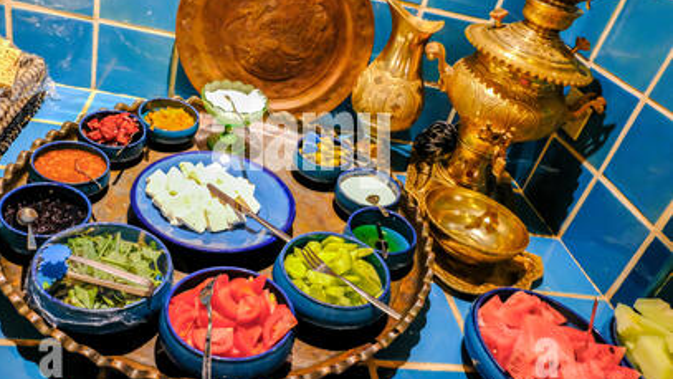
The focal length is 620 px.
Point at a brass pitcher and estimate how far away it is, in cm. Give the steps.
Position in the image: (396, 70)
Endpoints: (391, 129), (410, 14)
Span in pixels = √((410 - 391)² + (129 - 14)²) = 117 px
Real span ≈ 23.4 cm
Depth = focal length × real span / span in pixels = 620 × 23.4 / 117 = 124.0 cm
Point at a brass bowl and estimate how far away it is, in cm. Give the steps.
Position in the image: (473, 225)
Endpoints: (425, 201), (523, 250)
Span in pixels = √((523 - 425)² + (250 - 201)²) = 110 px
Real span ≈ 19.9 cm
Depth = focal length × real span / span in pixels = 620 × 19.9 / 110 = 112.2 cm
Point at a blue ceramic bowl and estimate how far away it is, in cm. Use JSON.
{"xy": [486, 356], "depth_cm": 86.4}
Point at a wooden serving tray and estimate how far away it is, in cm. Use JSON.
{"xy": [147, 345], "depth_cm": 83.3}
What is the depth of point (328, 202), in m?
1.155
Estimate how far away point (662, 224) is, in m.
1.031
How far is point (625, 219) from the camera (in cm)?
110.3
